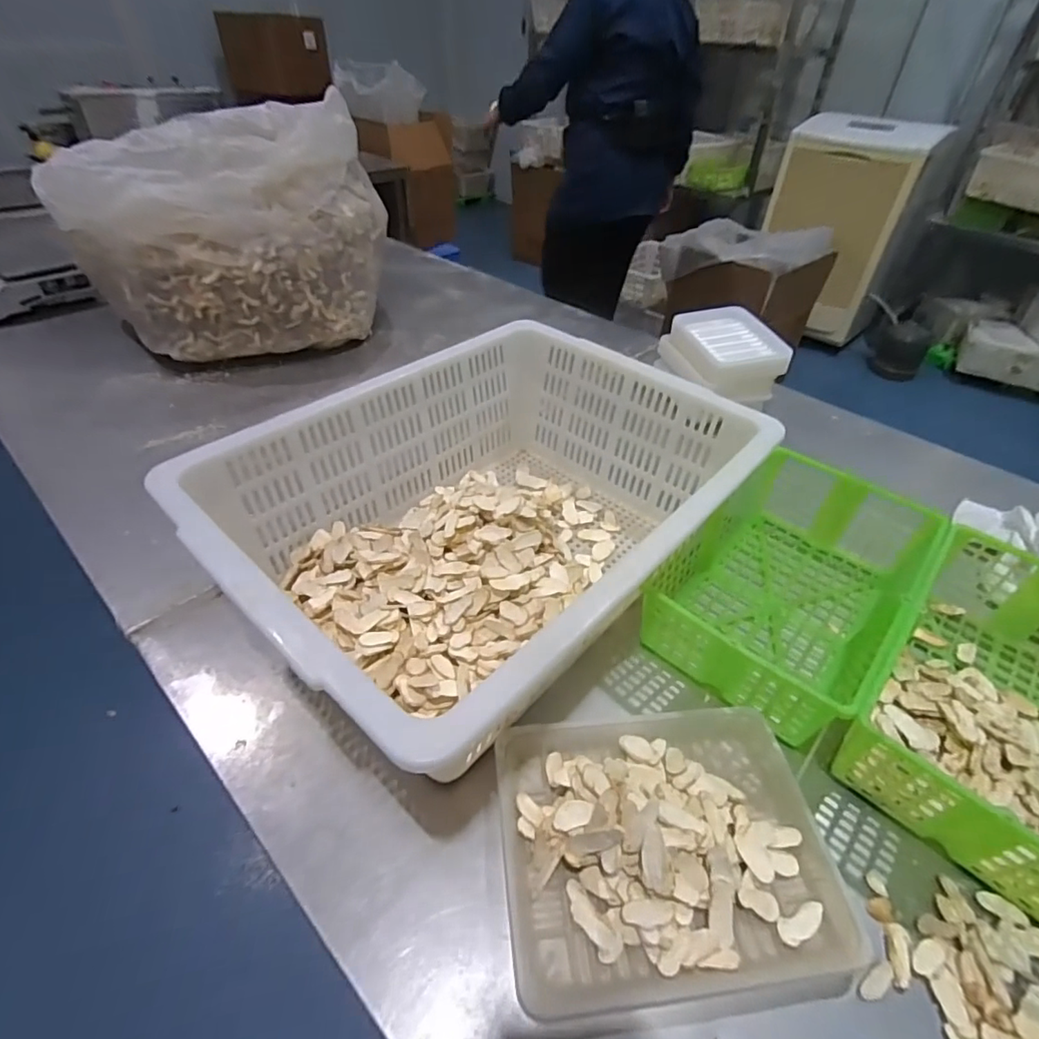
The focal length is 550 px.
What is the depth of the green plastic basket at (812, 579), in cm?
61.3
